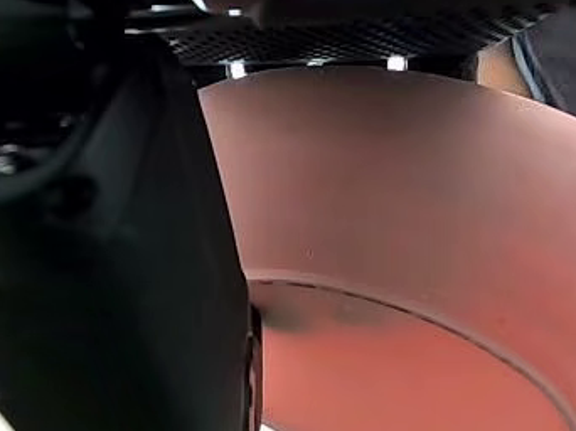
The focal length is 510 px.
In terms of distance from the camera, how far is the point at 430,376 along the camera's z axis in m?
0.146

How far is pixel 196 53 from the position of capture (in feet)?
0.265

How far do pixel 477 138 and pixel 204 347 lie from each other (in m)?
0.061

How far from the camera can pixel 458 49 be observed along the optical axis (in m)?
0.082

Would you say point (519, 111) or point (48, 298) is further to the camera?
point (519, 111)

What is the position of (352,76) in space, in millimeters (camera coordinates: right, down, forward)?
(13, -28, 100)

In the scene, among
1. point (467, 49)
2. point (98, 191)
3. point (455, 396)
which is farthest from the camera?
point (455, 396)

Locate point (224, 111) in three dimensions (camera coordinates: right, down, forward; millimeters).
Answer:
(-12, -21, 102)

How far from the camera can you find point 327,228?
9.2 cm

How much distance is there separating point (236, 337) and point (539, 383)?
56 millimetres

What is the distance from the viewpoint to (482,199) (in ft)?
0.290

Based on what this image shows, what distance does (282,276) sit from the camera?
0.094m

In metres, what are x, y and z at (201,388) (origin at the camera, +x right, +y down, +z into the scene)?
(-0.011, 0.021, 0.064)

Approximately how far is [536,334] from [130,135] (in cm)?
7.5

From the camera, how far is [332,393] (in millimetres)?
161

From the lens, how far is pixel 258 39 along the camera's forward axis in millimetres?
75

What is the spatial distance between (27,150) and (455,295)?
0.224ft

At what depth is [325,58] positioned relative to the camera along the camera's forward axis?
8.8cm

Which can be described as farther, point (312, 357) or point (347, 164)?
point (312, 357)

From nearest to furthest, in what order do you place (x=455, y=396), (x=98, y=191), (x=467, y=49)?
(x=98, y=191) → (x=467, y=49) → (x=455, y=396)

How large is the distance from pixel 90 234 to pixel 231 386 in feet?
0.119

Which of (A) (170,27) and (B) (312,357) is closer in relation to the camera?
(A) (170,27)

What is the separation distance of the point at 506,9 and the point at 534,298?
5.1 cm
